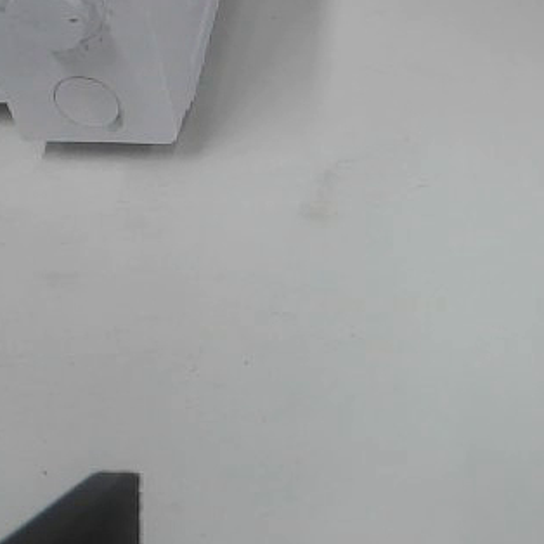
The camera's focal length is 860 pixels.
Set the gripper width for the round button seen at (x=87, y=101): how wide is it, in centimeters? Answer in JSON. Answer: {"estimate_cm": 3.5}
